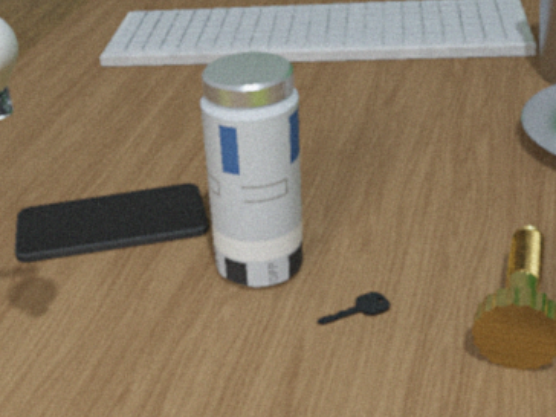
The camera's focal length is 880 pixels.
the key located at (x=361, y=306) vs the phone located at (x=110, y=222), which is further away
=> The phone.
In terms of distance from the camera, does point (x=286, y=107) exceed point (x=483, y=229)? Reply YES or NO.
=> NO.
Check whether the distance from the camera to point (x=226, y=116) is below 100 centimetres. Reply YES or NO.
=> YES.
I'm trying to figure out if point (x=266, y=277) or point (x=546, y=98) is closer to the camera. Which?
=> Point (x=266, y=277).
